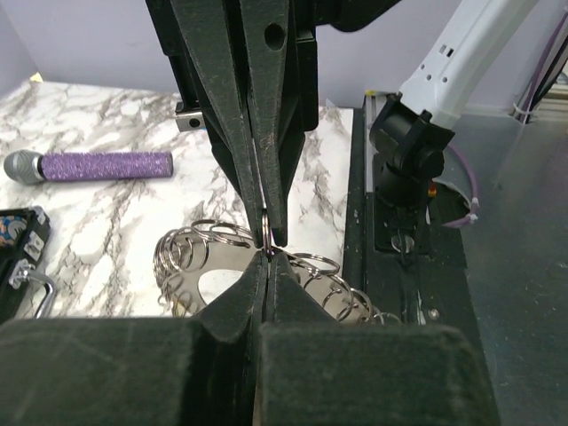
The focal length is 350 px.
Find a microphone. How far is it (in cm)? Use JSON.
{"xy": [28, 168], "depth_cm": 50.0}
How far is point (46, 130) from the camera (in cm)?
62.9
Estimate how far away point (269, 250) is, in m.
0.143
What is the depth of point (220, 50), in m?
0.133
